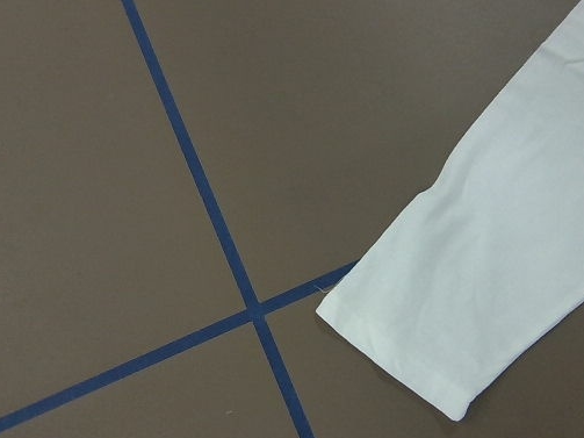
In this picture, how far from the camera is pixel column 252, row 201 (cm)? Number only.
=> 43.8
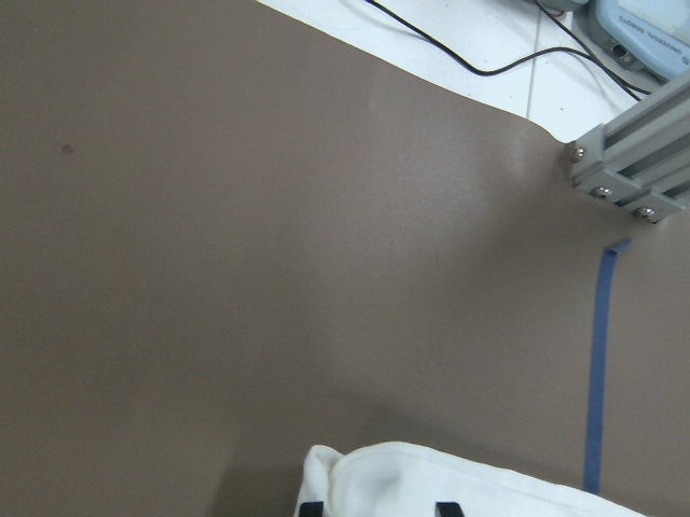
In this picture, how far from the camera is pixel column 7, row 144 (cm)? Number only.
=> 20.0
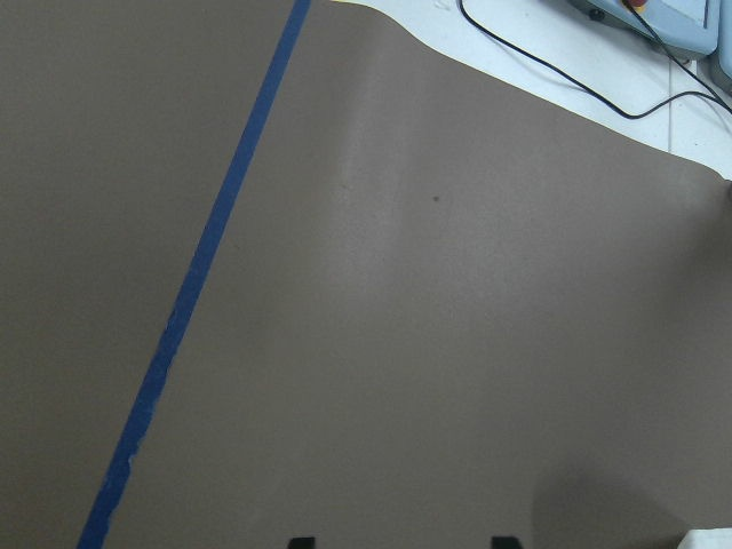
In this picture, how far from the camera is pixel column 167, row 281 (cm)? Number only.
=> 27.5
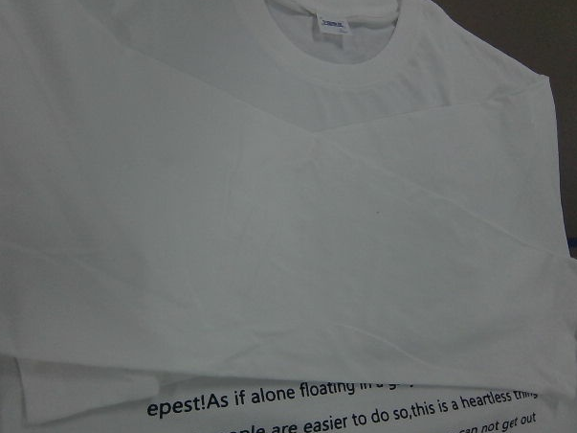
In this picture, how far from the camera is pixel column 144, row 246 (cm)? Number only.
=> 28.7
